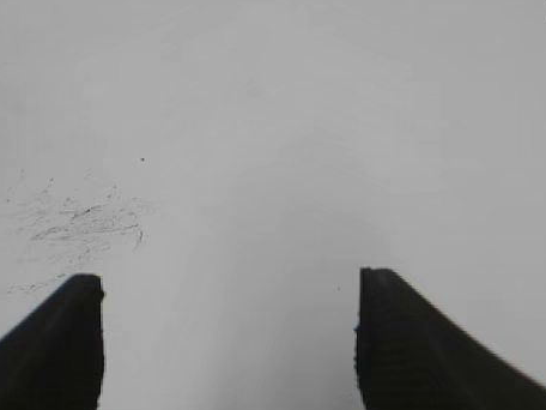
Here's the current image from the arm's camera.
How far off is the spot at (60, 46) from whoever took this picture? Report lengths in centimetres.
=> 49.3 centimetres
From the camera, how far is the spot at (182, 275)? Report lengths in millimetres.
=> 379 millimetres
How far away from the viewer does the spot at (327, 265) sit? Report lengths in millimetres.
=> 388 millimetres
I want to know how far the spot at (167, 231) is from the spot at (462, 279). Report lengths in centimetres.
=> 19.6 centimetres
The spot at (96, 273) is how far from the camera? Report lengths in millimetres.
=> 377 millimetres
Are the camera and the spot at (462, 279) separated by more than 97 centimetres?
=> no
